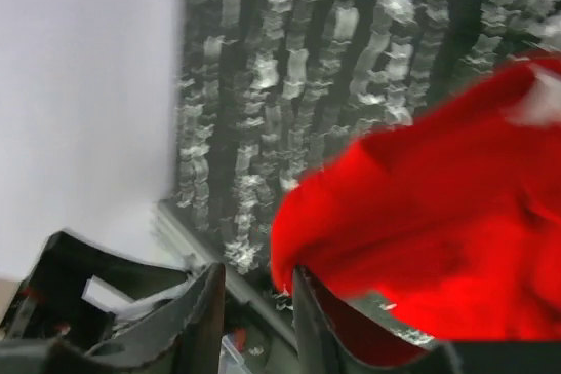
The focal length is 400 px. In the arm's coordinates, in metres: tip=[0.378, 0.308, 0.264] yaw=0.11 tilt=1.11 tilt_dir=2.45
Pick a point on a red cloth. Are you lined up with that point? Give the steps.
Red cloth: at (506, 233)
Spot straight below the gripper: (531, 212)
Error right in the picture ≈ 0.015 m (as if seen from straight overhead; perspective puts the point's pixel left of the landing spot)
Error up in the picture ≈ -0.005 m
Picture right, in the arm's axes = (cos(yaw), sin(yaw)) = (cos(0.11), sin(0.11)) = (0.994, 0.110)
Picture up, in the arm's axes = (-sin(yaw), cos(yaw)) = (-0.110, 0.994)
Move = error right × picture right + error up × picture up = 0.015 × (0.994, 0.110) + (-0.005) × (-0.110, 0.994) = (0.015, -0.003) m
Goal = tip + move = (0.378, 0.308) + (0.015, -0.003) = (0.393, 0.305) m
Length of the move = √(0.015² + (-0.003)²) = 0.015 m
Lined up (within 0.02 m)? 0.015 < 0.02, so yes
